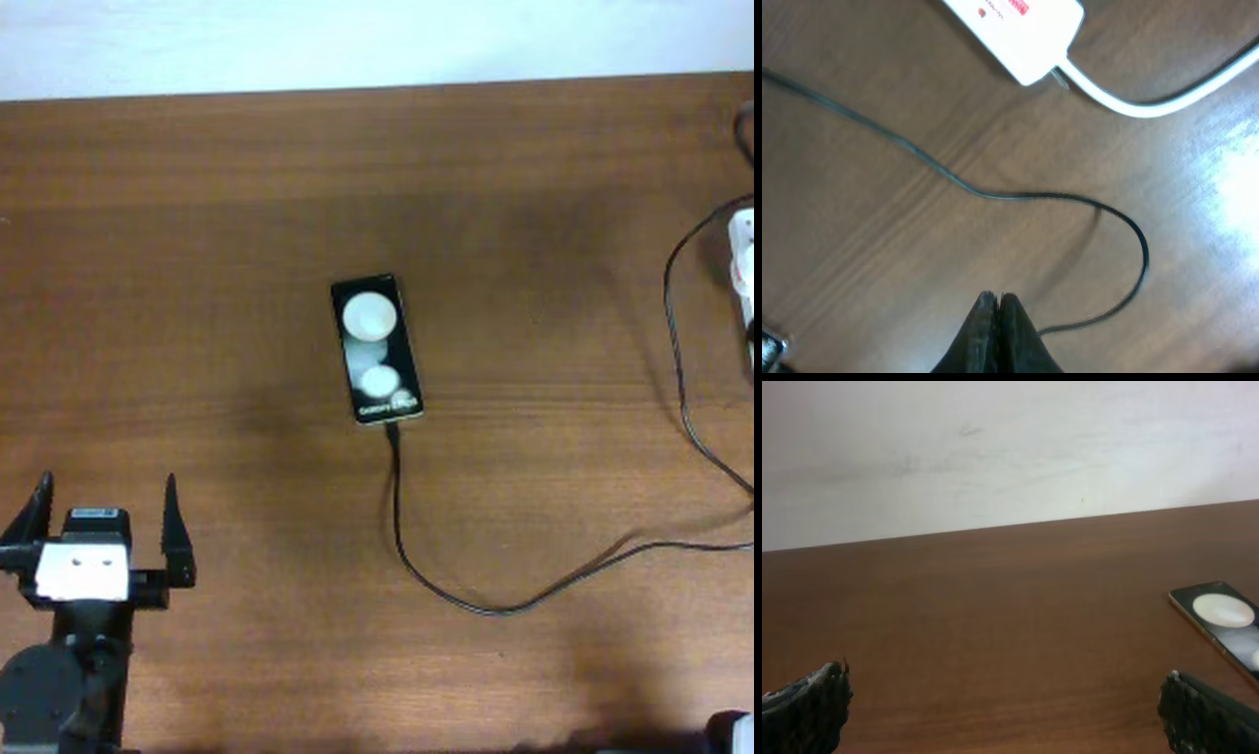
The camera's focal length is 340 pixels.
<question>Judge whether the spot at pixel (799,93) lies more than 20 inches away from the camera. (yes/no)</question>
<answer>No</answer>
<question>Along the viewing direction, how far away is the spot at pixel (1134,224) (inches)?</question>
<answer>Roughly 11.3 inches</answer>
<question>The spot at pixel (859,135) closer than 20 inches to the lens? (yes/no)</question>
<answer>Yes</answer>
